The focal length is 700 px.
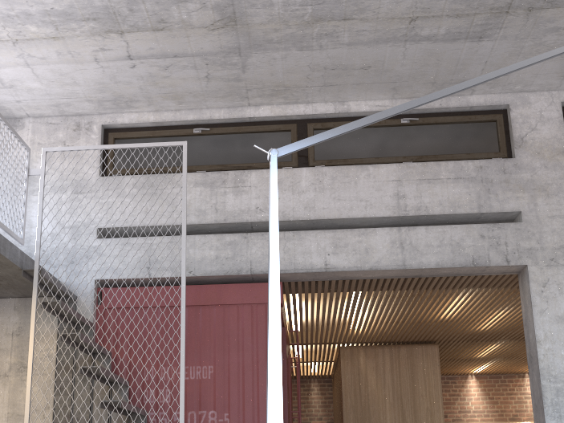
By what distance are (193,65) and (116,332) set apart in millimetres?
2741

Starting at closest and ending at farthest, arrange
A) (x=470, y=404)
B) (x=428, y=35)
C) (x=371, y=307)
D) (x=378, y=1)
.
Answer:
(x=378, y=1)
(x=428, y=35)
(x=371, y=307)
(x=470, y=404)

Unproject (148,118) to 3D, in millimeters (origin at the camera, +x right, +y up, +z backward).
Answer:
(-1439, 991, -7723)

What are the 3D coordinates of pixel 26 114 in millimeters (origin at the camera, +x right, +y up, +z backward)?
(-2768, 1043, -7726)

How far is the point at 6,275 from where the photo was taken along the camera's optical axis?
6308 mm

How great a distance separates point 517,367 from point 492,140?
7.27 meters

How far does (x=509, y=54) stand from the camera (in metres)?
6.99

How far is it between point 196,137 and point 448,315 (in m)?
4.01

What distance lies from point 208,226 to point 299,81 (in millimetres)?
1731

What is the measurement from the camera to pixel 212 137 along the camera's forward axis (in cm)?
772

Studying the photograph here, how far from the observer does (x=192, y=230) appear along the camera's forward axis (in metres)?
7.44

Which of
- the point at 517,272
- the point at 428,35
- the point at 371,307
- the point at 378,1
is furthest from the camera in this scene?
the point at 371,307

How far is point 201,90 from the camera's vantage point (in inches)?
291

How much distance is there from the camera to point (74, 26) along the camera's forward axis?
636cm

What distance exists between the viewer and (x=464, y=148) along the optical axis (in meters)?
7.56

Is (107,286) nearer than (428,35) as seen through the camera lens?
No

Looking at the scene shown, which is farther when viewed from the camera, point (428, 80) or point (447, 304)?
point (447, 304)

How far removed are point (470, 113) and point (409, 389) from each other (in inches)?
179

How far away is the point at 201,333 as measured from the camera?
22.8 feet

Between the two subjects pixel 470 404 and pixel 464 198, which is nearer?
pixel 464 198

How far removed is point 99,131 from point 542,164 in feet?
15.2

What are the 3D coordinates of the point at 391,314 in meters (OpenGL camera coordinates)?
(1.39, -1.30, -8.88)

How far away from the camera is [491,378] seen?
46.7 ft
